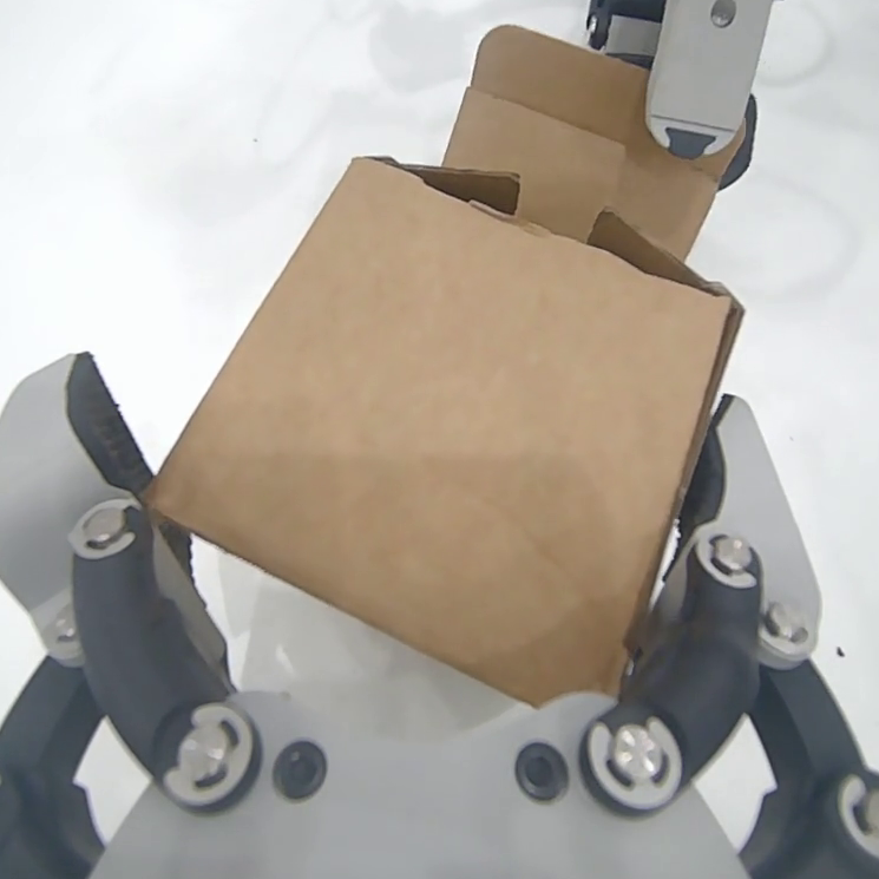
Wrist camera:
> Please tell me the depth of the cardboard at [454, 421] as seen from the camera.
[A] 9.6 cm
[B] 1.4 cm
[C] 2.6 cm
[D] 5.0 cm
[A] 9.6 cm
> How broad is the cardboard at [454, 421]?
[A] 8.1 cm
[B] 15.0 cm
[A] 8.1 cm
